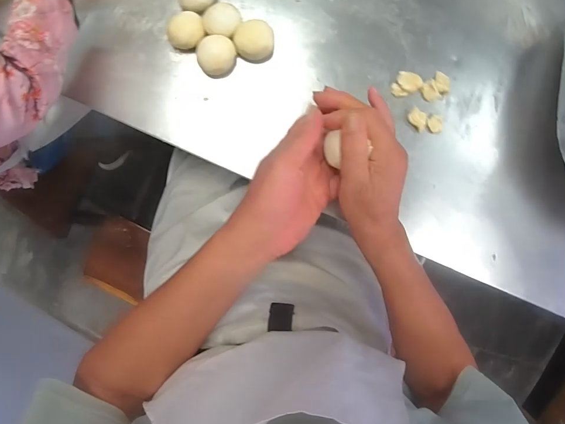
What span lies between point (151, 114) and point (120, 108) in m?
0.042

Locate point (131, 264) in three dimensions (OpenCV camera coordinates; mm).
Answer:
(-257, 94, 577)

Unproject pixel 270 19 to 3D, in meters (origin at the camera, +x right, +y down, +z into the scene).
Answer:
(-0.011, -0.230, 0.389)

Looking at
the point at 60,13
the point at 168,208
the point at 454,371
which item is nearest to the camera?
the point at 60,13

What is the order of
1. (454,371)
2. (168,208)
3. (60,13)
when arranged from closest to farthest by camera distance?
(60,13), (454,371), (168,208)

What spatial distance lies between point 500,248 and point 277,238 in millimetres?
345

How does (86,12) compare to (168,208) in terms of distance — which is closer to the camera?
(86,12)

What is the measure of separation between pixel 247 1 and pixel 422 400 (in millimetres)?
526

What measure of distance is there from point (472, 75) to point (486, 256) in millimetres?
245

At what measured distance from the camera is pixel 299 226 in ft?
1.060

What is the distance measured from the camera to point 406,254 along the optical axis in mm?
349

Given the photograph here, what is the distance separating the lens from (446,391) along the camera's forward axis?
358mm

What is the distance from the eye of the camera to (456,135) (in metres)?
0.417

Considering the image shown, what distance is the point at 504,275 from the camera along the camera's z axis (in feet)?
1.454

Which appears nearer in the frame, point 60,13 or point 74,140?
point 60,13

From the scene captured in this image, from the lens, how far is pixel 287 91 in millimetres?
399

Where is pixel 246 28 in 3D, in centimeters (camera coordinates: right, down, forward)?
(-3.8, -20.2, 36.0)

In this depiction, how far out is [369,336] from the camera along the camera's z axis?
416 mm

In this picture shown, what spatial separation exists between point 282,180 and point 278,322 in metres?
0.161

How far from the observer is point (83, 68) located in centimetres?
37.9

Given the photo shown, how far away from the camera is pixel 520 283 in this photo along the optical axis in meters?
0.448

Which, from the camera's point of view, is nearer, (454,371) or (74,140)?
(454,371)

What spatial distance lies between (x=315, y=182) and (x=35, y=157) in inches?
17.96
